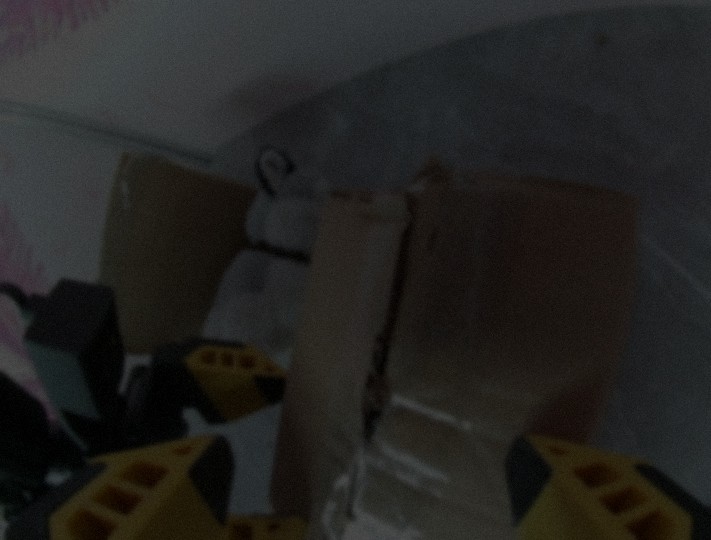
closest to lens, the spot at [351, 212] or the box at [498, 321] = The box at [498, 321].
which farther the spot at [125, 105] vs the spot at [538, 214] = The spot at [125, 105].
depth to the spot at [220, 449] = 9 cm.
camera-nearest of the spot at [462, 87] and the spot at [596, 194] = The spot at [596, 194].
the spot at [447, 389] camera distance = 11 cm.
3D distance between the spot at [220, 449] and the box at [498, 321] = 9 cm.
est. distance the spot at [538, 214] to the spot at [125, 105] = 70 cm.
